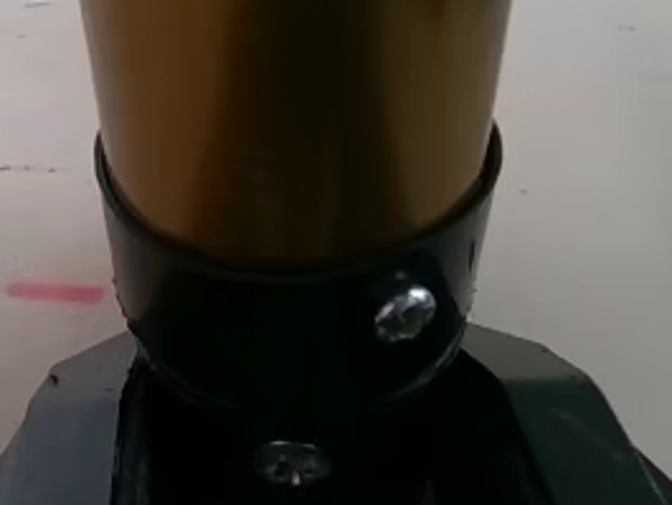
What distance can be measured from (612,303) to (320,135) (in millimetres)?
77

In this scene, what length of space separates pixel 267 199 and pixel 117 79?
1.2cm

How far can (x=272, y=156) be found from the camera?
0.201 ft

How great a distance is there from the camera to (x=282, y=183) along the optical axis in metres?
0.06

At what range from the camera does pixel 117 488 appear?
68mm

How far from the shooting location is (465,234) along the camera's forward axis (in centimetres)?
7.2

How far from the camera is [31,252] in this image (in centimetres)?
12.1

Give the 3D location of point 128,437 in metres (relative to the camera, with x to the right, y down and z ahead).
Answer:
(-0.016, 0.014, 0.074)

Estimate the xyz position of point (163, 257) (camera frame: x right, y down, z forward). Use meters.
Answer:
(-0.012, 0.000, 0.067)

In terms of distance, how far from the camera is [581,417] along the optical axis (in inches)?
3.00

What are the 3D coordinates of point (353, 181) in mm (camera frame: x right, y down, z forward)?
(1, -4, 63)

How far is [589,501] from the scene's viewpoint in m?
0.07

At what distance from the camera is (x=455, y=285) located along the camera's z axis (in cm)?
7.5

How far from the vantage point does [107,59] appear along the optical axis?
0.204ft
